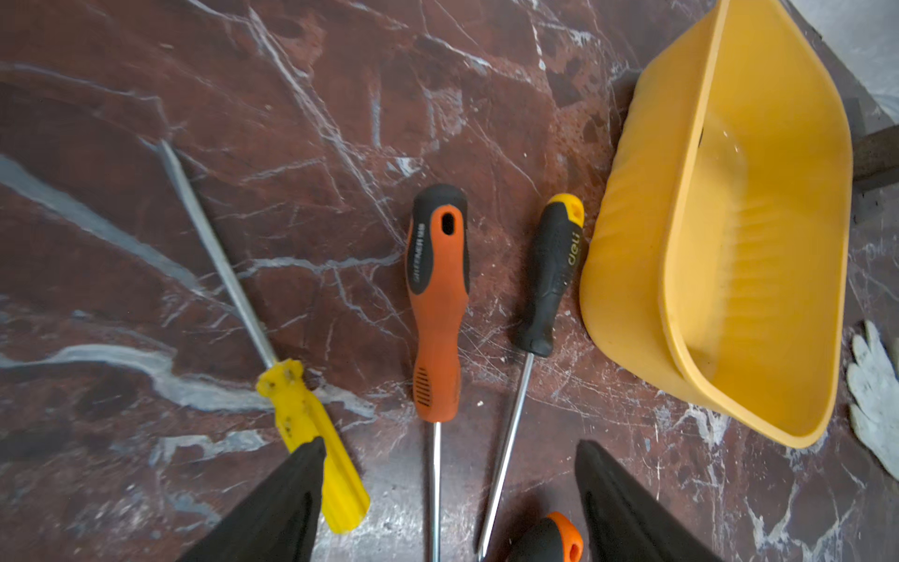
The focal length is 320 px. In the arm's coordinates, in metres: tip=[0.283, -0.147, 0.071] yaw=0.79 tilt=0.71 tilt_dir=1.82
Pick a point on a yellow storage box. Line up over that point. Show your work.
Yellow storage box: pixel (713, 282)
Spot straight below the gripper: (395, 406)
Error right in the picture ≈ 0.256 m
Error up in the picture ≈ 0.067 m
Picture right, in the arm's axes = (cos(yaw), sin(yaw)) = (cos(0.79), sin(0.79)) = (0.704, 0.710)
Picture up, in the arm's axes = (-sin(yaw), cos(yaw)) = (-0.710, 0.704)
Move = error right × picture right + error up × picture up = 0.256 × (0.704, 0.710) + 0.067 × (-0.710, 0.704) = (0.133, 0.229) m
Goal = tip + move = (0.283, -0.147) + (0.133, 0.229) = (0.416, 0.082) m
Length of the move = √(0.133² + 0.229²) = 0.265 m
Lined up before the move (within 0.02 m)? 0.265 ≥ 0.02, so no
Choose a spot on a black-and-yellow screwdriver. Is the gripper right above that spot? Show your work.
Black-and-yellow screwdriver: pixel (554, 258)
Spot straight below the gripper: (395, 406)
Error right in the picture ≈ 0.078 m
Error up in the picture ≈ 0.069 m
Picture right, in the arm's axes = (cos(yaw), sin(yaw)) = (cos(0.79), sin(0.79)) = (0.704, 0.710)
Picture up, in the arm's axes = (-sin(yaw), cos(yaw)) = (-0.710, 0.704)
Move = error right × picture right + error up × picture up = 0.078 × (0.704, 0.710) + 0.069 × (-0.710, 0.704) = (0.006, 0.104) m
Goal = tip + move = (0.283, -0.147) + (0.006, 0.104) = (0.289, -0.043) m
Length of the move = √(0.006² + 0.104²) = 0.104 m
Lined up (within 0.02 m)? 0.104 ≥ 0.02, so no
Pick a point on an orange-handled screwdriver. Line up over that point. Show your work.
Orange-handled screwdriver: pixel (438, 247)
Spot straight below the gripper: (395, 406)
Error right in the picture ≈ 0.010 m
Error up in the picture ≈ 0.068 m
Picture right, in the arm's axes = (cos(yaw), sin(yaw)) = (cos(0.79), sin(0.79)) = (0.704, 0.710)
Picture up, in the arm's axes = (-sin(yaw), cos(yaw)) = (-0.710, 0.704)
Move = error right × picture right + error up × picture up = 0.010 × (0.704, 0.710) + 0.068 × (-0.710, 0.704) = (-0.041, 0.055) m
Goal = tip + move = (0.283, -0.147) + (-0.041, 0.055) = (0.242, -0.092) m
Length of the move = √((-0.041)² + 0.055²) = 0.069 m
Lined up before the move (within 0.02 m)? 0.069 ≥ 0.02, so no
